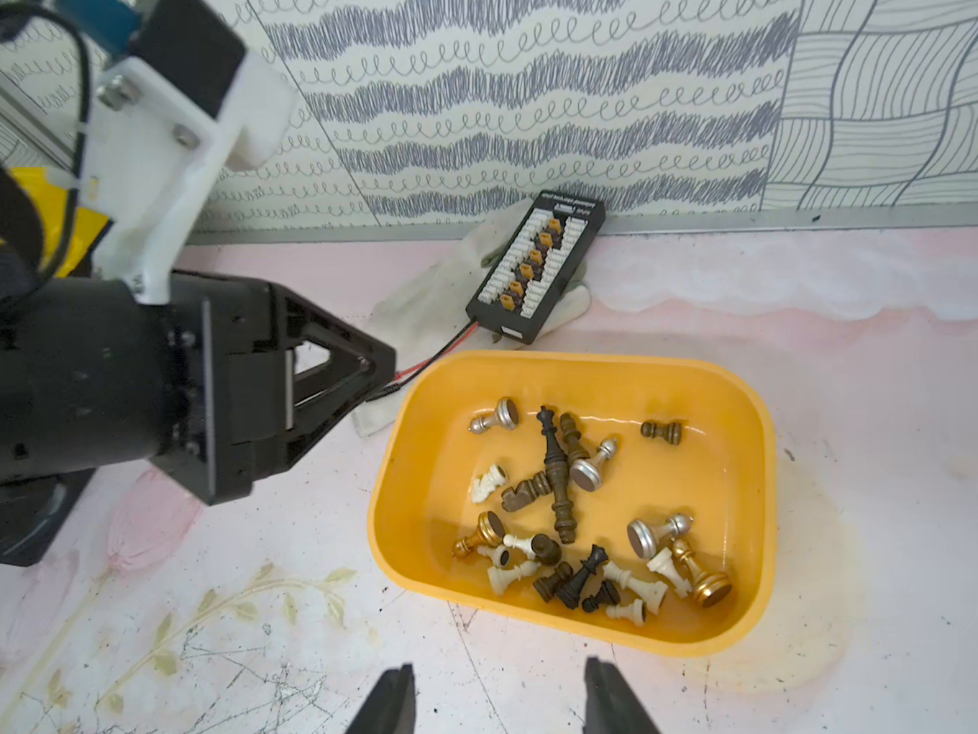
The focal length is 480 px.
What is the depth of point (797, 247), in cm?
39.2
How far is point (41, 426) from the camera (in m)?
0.131
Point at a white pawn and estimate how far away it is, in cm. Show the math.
Pixel: (649, 589)
Opposite edges: (604, 575), (661, 599)
Apparent size = sqrt((661 - 604)^2 + (599 - 575)^2) = 62 px
Physical size: about 3.7 cm
Distance = focal length * physical size / apparent size = 480 * 3.7 / 62 = 28.6 cm
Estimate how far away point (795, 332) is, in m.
0.362
